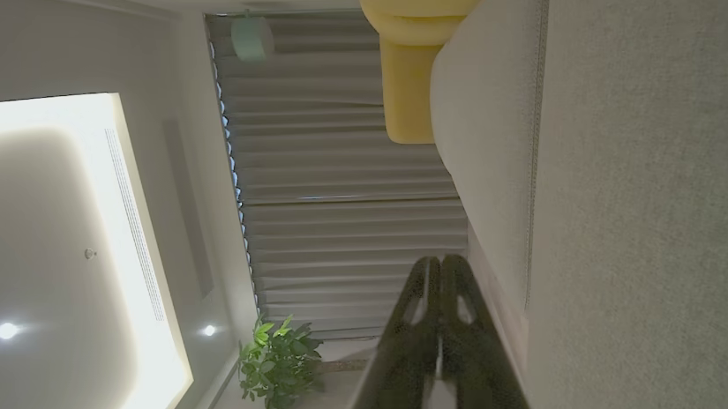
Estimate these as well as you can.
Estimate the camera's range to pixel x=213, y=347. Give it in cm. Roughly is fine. around 411 cm
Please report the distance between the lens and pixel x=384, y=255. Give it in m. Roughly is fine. around 4.09 m
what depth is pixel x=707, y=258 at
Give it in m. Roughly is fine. around 0.15 m
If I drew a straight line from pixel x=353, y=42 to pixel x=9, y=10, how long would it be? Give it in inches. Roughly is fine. around 82 in
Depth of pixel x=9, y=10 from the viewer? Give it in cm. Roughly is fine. around 232 cm
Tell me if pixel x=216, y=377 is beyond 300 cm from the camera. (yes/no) yes
